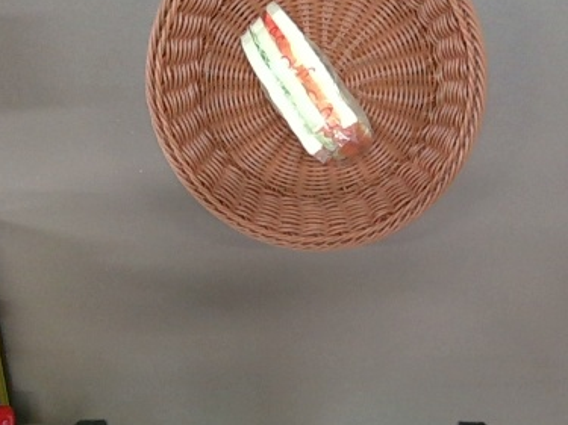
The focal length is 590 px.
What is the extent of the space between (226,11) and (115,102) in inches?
5.47

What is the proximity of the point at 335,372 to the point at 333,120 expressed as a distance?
321 mm

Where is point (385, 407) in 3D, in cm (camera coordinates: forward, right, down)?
(65.5, 11.6, 22.4)

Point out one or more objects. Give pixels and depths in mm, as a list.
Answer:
- round reddish-brown wicker basket [221,144]: 573 mm
- sandwich [305,83]: 467 mm

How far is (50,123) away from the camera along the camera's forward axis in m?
0.593

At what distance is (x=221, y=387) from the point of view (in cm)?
66.2

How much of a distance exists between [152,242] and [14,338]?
0.197 m

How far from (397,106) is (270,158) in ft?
0.427

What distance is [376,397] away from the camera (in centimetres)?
65.2

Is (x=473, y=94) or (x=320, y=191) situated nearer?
(x=473, y=94)

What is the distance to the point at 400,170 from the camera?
55.9 centimetres

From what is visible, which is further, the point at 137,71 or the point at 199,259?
the point at 199,259

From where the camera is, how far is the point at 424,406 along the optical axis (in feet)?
2.136

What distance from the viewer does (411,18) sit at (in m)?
0.527

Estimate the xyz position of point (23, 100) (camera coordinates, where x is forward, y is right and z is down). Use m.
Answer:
(0.589, -0.248, -0.107)

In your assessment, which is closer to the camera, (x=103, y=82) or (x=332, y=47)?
(x=332, y=47)

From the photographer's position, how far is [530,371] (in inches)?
24.79

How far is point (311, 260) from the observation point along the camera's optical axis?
24.11 inches
